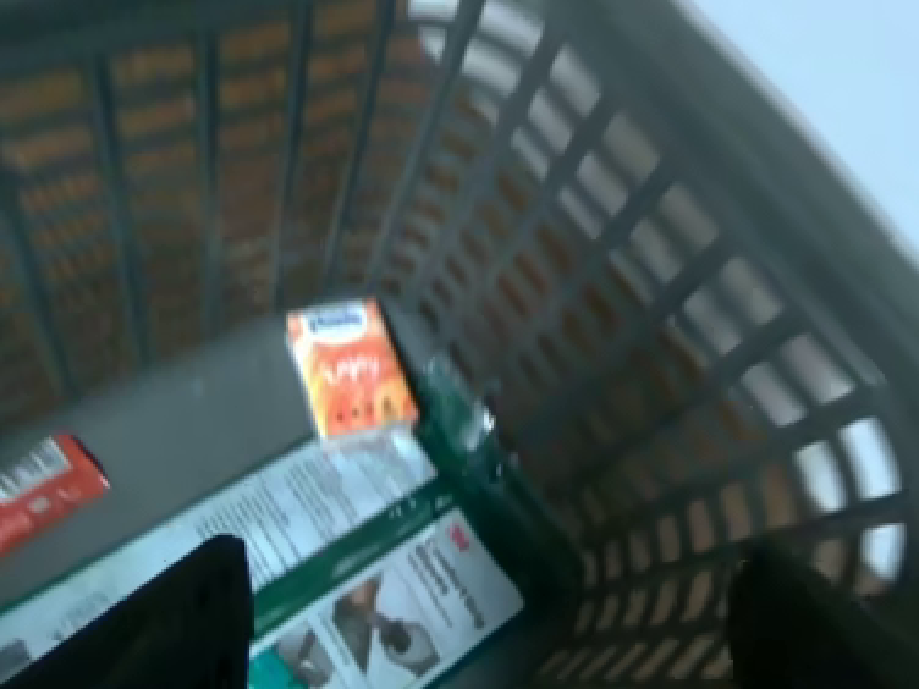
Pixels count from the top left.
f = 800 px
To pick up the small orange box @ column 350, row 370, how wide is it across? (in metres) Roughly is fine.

0.05 metres

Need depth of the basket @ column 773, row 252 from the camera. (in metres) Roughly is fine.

0.27 metres

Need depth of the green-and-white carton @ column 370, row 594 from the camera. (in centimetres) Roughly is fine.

38 centimetres

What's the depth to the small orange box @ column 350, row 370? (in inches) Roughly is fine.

16 inches

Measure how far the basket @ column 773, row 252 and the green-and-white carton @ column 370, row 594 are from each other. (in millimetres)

244 millimetres

